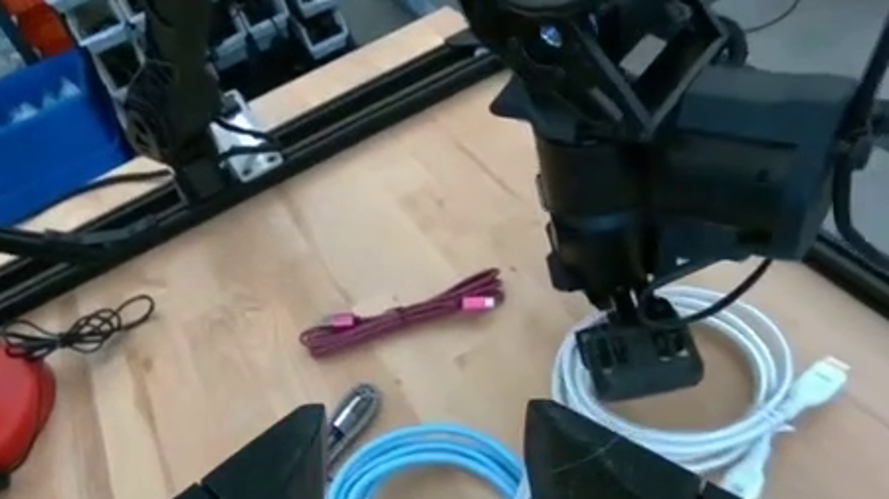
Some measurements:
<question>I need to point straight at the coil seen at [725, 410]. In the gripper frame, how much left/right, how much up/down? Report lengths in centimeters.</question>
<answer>right 22.5 centimetres, down 14.6 centimetres</answer>
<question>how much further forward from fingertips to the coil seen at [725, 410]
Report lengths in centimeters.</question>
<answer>approx. 26.8 centimetres</answer>
